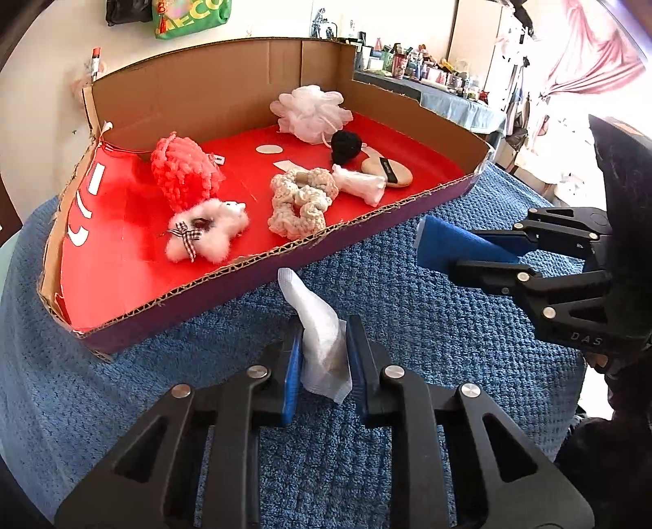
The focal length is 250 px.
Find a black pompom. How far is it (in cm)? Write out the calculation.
Location: (345, 145)
Edges: (330, 146), (361, 151)
Span in the image = sqrt((361 - 330)**2 + (151 - 146)**2) = 31 px
True span ~ 3.2 cm
Depth = focal length * true span / span in the image = 250 * 3.2 / 31 = 25.8 cm
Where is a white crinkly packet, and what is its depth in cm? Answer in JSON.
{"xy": [316, 313], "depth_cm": 11.2}
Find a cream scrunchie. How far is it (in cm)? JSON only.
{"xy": [301, 200], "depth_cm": 15.6}
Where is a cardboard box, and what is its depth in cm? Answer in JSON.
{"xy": [203, 94], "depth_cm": 23.5}
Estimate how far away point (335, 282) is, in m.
0.155
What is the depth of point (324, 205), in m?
0.158
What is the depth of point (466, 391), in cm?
6.2
